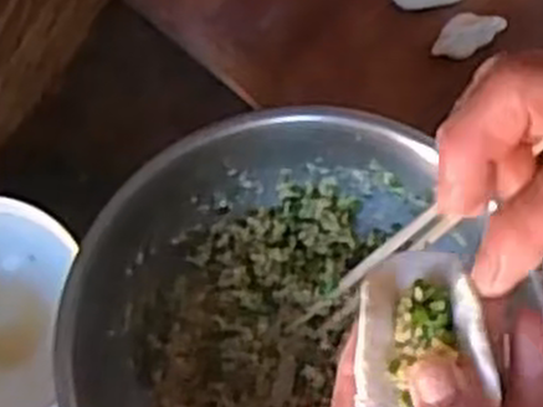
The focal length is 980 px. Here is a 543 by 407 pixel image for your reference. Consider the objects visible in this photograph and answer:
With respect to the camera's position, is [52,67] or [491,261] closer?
[491,261]

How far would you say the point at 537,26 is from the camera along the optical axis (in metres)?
0.657

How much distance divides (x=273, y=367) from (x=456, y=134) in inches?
13.85

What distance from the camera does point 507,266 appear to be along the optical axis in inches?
11.07

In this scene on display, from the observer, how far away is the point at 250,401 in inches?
24.58

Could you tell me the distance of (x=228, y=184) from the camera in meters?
0.617

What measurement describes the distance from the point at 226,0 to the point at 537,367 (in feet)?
1.316

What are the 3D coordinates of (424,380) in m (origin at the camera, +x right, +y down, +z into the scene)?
(0.050, 0.057, 0.316)

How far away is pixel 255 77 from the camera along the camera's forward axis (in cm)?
65.7

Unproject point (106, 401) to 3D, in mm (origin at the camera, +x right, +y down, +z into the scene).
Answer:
(-102, 122, 605)

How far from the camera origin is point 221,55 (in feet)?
2.188

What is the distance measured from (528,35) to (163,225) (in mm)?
272

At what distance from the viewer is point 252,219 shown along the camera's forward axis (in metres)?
0.642

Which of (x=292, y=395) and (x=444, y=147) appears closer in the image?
(x=444, y=147)

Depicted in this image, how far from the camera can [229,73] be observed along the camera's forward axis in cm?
66.7

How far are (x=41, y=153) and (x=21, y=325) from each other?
0.112 metres

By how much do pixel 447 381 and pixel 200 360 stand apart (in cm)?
31.9

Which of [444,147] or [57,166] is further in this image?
[57,166]

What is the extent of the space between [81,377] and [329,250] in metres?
0.177

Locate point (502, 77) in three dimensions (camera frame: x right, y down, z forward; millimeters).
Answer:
(67, -37, 288)

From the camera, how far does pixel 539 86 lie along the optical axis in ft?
0.932
